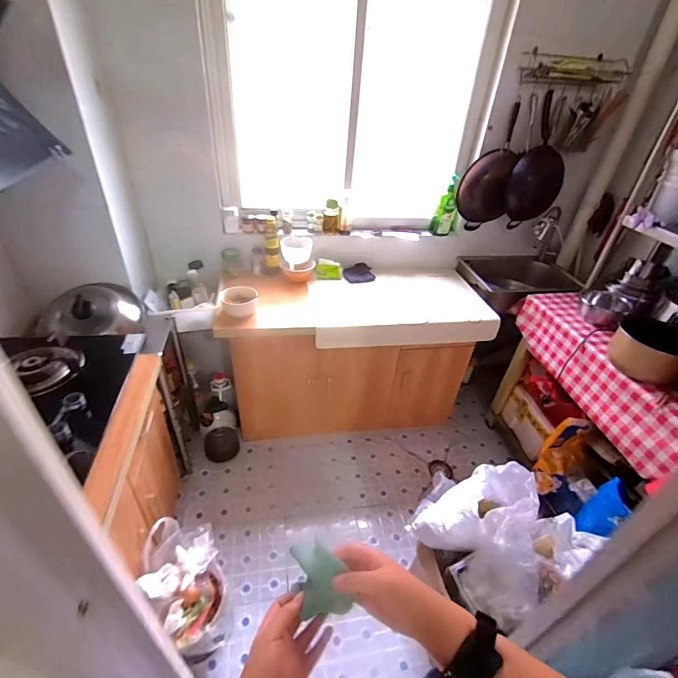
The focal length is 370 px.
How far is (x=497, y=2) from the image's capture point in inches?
54.13

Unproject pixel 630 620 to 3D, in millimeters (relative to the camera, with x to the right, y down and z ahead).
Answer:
(796, 770, 1007)

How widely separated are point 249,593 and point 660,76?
98.16 inches

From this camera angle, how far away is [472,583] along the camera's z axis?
1.018m

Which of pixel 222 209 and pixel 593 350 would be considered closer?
pixel 593 350

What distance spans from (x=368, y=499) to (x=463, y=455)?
541 millimetres

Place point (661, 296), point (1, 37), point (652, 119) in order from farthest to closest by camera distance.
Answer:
point (652, 119) > point (661, 296) > point (1, 37)

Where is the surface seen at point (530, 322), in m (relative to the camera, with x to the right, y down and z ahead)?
(0.834, -0.071, 1.603)

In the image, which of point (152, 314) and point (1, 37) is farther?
point (152, 314)

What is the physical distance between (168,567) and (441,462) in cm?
126.2

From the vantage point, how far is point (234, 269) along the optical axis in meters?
1.719

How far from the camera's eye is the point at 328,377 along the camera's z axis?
1.658m

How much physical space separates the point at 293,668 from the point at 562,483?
1.370 m

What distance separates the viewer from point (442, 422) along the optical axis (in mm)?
2012

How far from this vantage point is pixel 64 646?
0.305 m

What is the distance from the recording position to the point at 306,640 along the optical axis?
470 mm

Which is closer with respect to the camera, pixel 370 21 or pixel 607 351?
pixel 607 351

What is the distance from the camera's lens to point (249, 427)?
1779mm

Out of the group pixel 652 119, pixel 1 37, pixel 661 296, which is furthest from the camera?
pixel 652 119

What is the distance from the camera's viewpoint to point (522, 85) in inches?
58.20

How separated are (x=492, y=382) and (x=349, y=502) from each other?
1003 millimetres

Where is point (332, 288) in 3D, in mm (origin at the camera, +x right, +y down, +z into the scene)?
(-30, -238, 1748)

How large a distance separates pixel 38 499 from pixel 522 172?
74.71 inches
